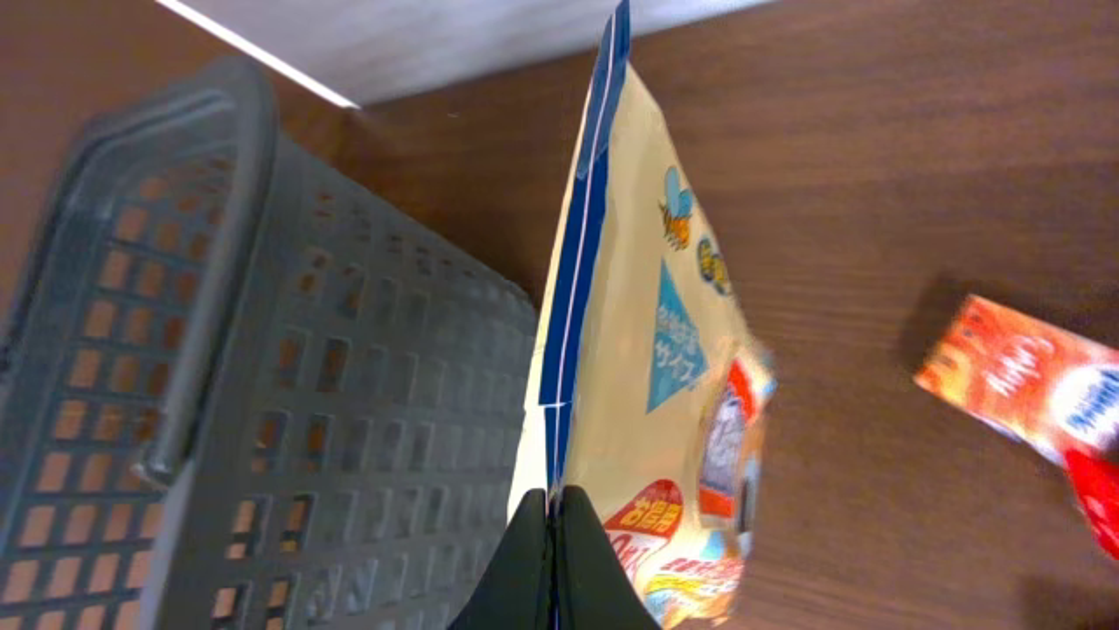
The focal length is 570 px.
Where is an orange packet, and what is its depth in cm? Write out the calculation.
Location: (1032, 377)
Edges: (1002, 430), (1059, 330)
Size in pixels = √((1059 - 1002)² + (430 - 330)²) = 115 px
Real size ≈ 5.1 cm
Depth = focal length · real size / size in pixels = 570 · 5.1 / 115 = 25.3 cm
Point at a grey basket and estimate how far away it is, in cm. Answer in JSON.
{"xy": [266, 352], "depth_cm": 23.0}
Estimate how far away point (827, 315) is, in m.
0.35
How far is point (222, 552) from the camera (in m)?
0.22
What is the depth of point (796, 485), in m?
0.34
